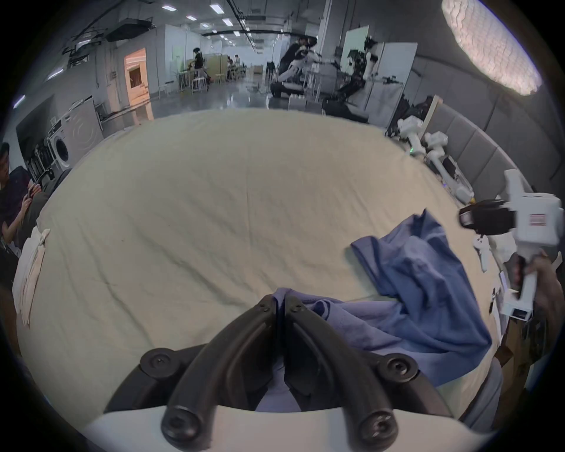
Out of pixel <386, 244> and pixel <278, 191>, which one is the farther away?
pixel <278, 191>
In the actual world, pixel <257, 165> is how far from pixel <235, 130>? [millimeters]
214
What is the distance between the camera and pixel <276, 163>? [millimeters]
334
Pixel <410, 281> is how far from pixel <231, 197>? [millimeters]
289
